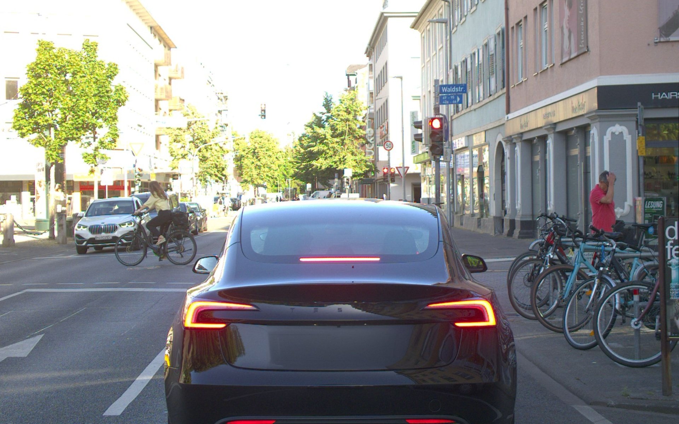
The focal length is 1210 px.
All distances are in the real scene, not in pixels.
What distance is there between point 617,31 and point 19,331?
1759 centimetres

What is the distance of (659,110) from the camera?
2692 cm

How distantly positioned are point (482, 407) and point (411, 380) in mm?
349

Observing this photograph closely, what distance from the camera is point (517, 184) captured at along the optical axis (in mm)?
39215

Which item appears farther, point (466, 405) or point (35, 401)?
point (35, 401)

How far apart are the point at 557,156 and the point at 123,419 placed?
92.2 ft

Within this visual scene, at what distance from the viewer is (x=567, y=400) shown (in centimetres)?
884

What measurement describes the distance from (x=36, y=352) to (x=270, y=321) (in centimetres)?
628

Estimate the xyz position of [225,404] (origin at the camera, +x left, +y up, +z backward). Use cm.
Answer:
(53, -93, -573)

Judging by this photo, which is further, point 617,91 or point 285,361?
point 617,91

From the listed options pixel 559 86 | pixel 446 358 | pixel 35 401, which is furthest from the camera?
pixel 559 86

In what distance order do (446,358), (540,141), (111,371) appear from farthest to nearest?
(540,141) → (111,371) → (446,358)

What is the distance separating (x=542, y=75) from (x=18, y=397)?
92.9ft

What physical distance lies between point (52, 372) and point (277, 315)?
16.3 ft

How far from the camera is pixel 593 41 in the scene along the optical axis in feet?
94.4

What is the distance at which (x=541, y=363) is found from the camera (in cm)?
1074

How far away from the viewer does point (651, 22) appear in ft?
88.4

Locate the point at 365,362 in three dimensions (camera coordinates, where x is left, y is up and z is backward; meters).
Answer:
(-0.13, -0.73, -5.75)

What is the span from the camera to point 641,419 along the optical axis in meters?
8.09

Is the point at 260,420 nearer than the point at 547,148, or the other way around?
the point at 260,420

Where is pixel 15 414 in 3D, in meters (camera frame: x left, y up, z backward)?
(2.24, -1.43, -8.43)

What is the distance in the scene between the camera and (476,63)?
162 ft

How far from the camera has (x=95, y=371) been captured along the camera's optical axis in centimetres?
1036
